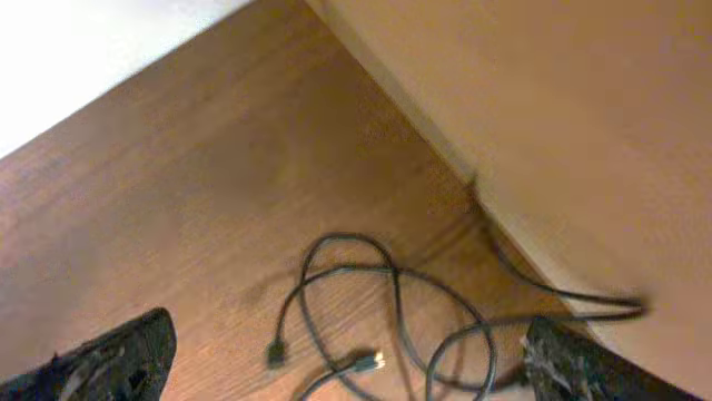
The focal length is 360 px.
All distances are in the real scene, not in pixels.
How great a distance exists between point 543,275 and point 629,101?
221 millimetres

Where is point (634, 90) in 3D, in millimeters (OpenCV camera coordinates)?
(113, -44, 143)

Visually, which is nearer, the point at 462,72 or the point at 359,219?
the point at 462,72

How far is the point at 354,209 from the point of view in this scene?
15.13 inches

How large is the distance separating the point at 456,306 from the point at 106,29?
1.592 feet

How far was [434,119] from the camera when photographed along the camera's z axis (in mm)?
359

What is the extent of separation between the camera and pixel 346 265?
1.201 ft

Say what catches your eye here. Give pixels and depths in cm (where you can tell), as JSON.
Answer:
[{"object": "tan wall panel", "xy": [579, 134]}, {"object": "metal-tipped plug", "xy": [377, 360], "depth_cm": 33.5}]

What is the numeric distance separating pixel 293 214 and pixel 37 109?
344 millimetres

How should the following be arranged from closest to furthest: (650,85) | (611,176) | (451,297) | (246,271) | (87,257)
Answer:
(650,85)
(611,176)
(451,297)
(246,271)
(87,257)

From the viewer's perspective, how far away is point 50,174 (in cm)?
44.4

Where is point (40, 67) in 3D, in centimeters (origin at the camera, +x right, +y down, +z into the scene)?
(-34.8, -14.7, 39.9)

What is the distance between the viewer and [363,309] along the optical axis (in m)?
0.352

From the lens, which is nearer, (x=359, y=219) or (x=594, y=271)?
(x=594, y=271)

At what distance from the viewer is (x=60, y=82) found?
0.424 m

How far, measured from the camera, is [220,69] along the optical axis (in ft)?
1.517

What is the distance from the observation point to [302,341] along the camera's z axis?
1.147ft

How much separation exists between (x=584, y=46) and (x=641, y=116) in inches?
1.47
